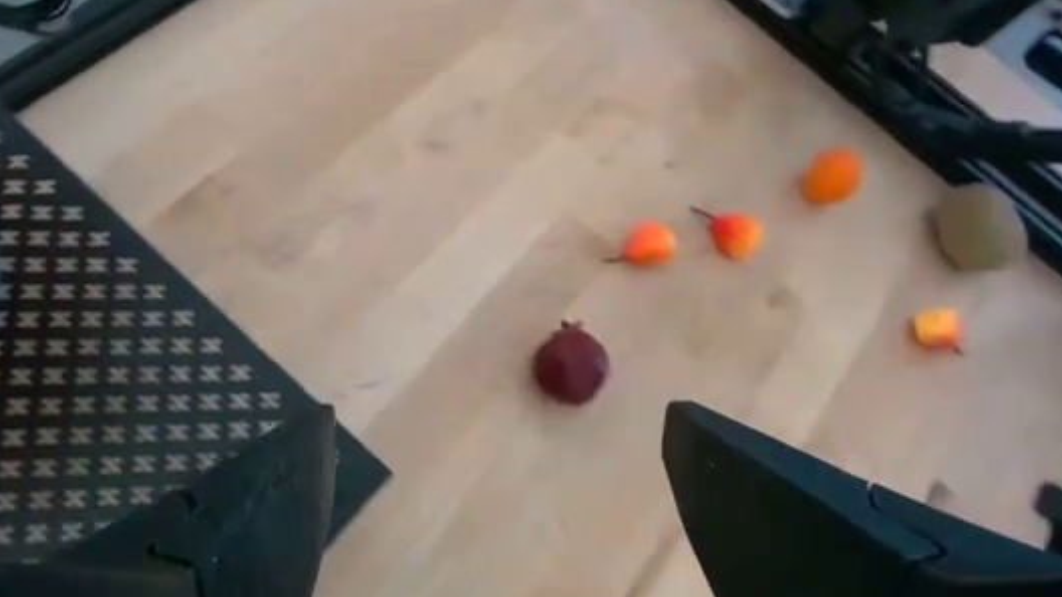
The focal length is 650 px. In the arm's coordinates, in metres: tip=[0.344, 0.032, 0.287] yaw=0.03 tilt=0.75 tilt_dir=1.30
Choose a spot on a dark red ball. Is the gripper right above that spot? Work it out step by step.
Dark red ball: at (574, 362)
Where the gripper would land: (361, 500)
Error right in the image: about 0.140 m
Error up in the image: about 0.090 m
Image right, in the arm's axes = (cos(yaw), sin(yaw)) = (cos(0.03), sin(0.03)) = (1.000, 0.030)
Image up, in the arm's axes = (-sin(yaw), cos(yaw)) = (-0.030, 1.000)
Move = error right * image right + error up * image up = 0.140 * (1.000, 0.030) + 0.090 * (-0.030, 1.000) = (0.137, 0.094) m
Goal = tip + move = (0.344, 0.032) + (0.137, 0.094) = (0.481, 0.126) m
Length of the move = sqrt(0.137^2 + 0.094^2) = 0.166 m
Lined up (within 0.02 m)? 0.166 >= 0.02, so no
